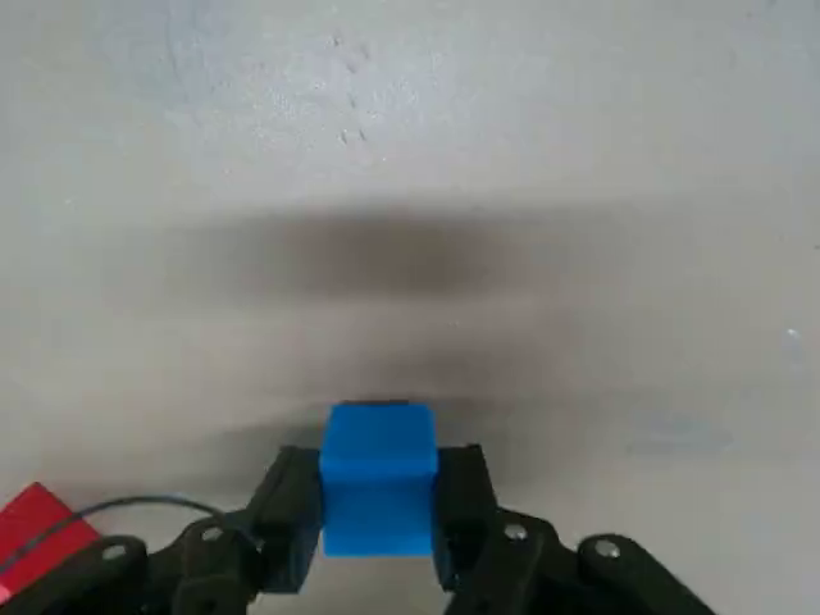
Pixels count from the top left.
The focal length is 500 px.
(1) What would the blue block @ x=379, y=455 measure tip to tip?
Solution: 4.2 cm
(2) The red block @ x=35, y=509 and the blue block @ x=379, y=455: which of them is farther from the lens?
Solution: the red block
